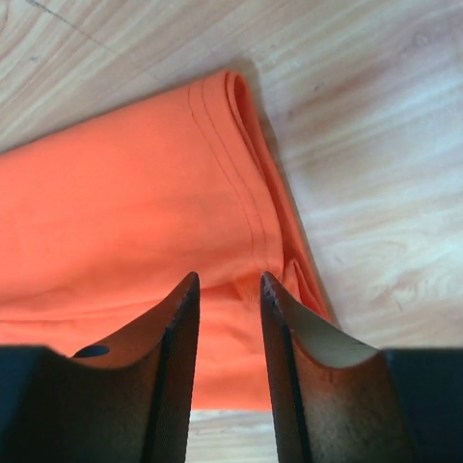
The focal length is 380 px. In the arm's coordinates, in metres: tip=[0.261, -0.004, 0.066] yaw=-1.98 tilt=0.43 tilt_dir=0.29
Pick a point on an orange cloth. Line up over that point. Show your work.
Orange cloth: pixel (65, 235)
Spot straight below the gripper: (256, 227)
Offset right in the picture ~ -0.120 m
Offset up in the picture ~ -0.026 m
Picture right, in the arm's axes = (cos(yaw), sin(yaw)) = (cos(-1.98), sin(-1.98)) = (-0.398, -0.917)
Picture up, in the arm's axes = (-sin(yaw), cos(yaw)) = (0.917, -0.398)
Move = offset right * picture right + offset up * picture up = -0.120 * (-0.398, -0.917) + (-0.026) * (0.917, -0.398) = (0.024, 0.120) m
New position = tip + move = (0.261, -0.004) + (0.024, 0.120) = (0.285, 0.116) m
Length of the move = sqrt(0.024**2 + 0.120**2) = 0.122 m
Lined up before the move (within 0.02 m)? 0.122 >= 0.02, so no
